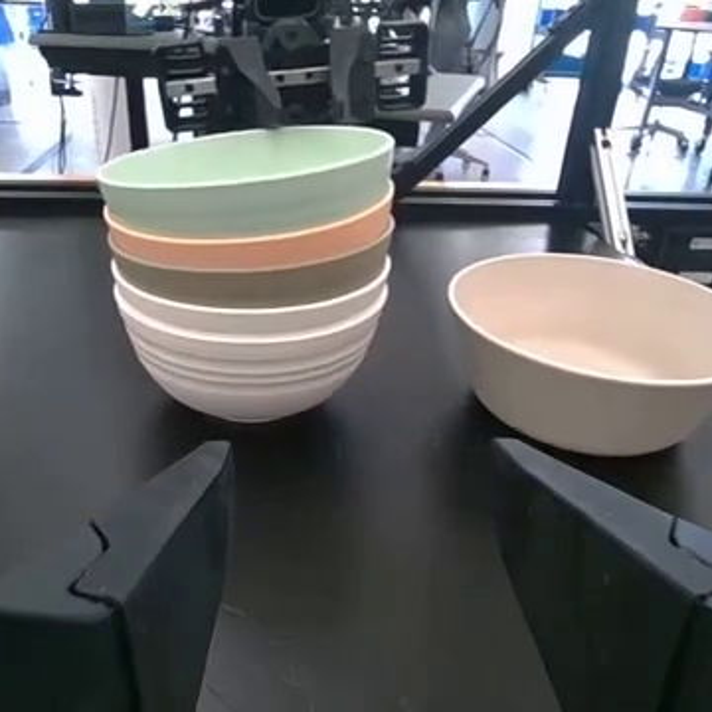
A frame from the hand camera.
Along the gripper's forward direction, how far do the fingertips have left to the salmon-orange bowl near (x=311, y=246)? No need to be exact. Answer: Roughly 8 inches.
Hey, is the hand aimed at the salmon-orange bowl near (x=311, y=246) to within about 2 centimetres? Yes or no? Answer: Yes.
